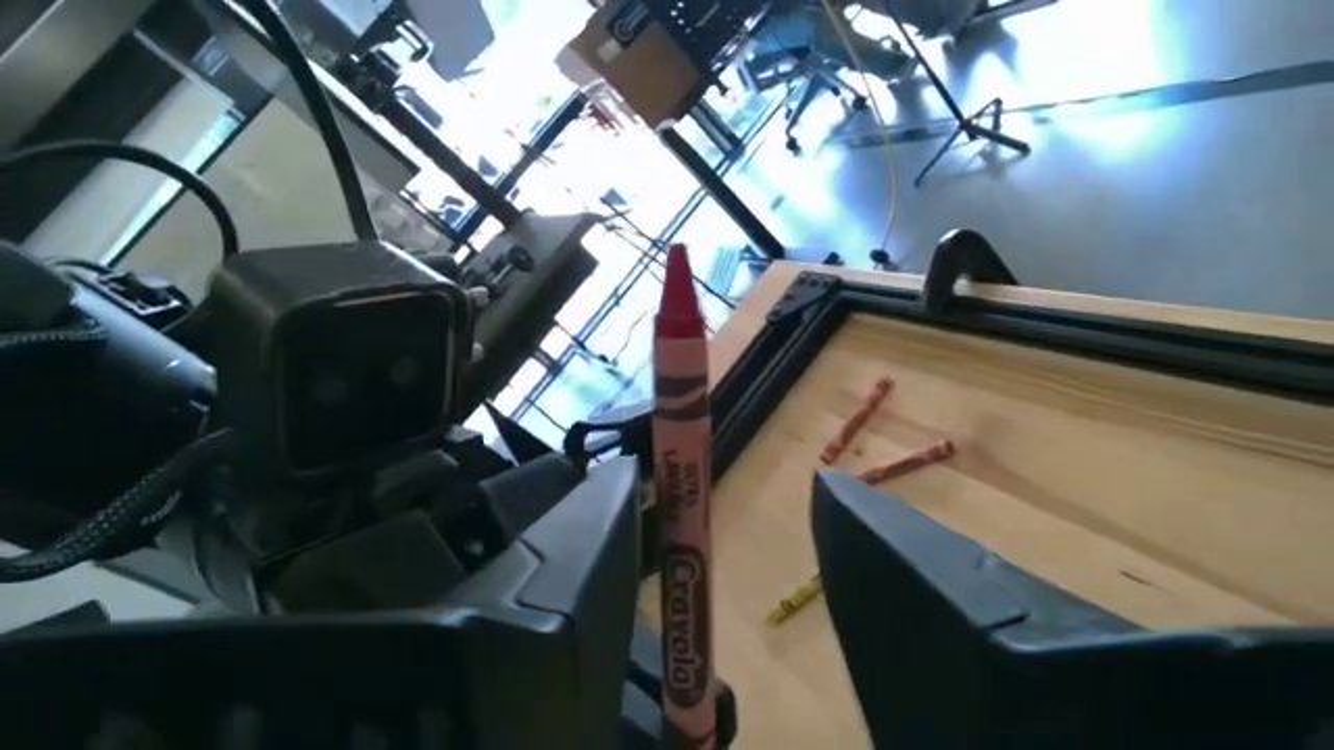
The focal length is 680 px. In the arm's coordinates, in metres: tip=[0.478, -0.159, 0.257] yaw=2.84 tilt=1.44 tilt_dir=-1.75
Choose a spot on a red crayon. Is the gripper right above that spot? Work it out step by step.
Red crayon: at (682, 434)
Going straight down, the gripper lands at: (744, 490)
Offset right in the image: about 0.003 m
Offset up in the image: about -0.005 m (measured parallel to the ground, though from here the point appears above the landing spot)
Image right, in the arm's axes = (cos(yaw), sin(yaw)) = (cos(2.84), sin(2.84)) = (-0.955, 0.297)
Image up, in the arm's axes = (-sin(yaw), cos(yaw)) = (-0.297, -0.955)
Move = offset right * image right + offset up * image up = 0.003 * (-0.955, 0.297) + (-0.005) * (-0.297, -0.955) = (-0.001, 0.006) m
Goal = tip + move = (0.478, -0.159) + (-0.001, 0.006) = (0.477, -0.153) m
Length of the move = sqrt((-0.001)^2 + 0.006^2) = 0.006 m
Lined up (within 0.02 m)? 0.006 < 0.02, so yes
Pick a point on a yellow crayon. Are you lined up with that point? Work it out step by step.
Yellow crayon: at (780, 615)
Going straight down, the gripper lands at: (744, 490)
Offset right in the image: about -0.153 m (measured parallel to the ground, though from here the point appears right of the landing spot)
Offset up in the image: about 0.209 m (measured parallel to the ground, though from here the point appears below the landing spot)
Image right, in the arm's axes = (cos(yaw), sin(yaw)) = (cos(2.84), sin(2.84)) = (-0.955, 0.297)
Image up, in the arm's axes = (-sin(yaw), cos(yaw)) = (-0.297, -0.955)
Move = offset right * image right + offset up * image up = -0.153 * (-0.955, 0.297) + 0.209 * (-0.297, -0.955) = (0.084, -0.245) m
Goal = tip + move = (0.478, -0.159) + (0.084, -0.245) = (0.562, -0.404) m
Length of the move = sqrt(0.084^2 + (-0.245)^2) = 0.259 m
Lined up (within 0.02 m)? 0.259 >= 0.02, so no
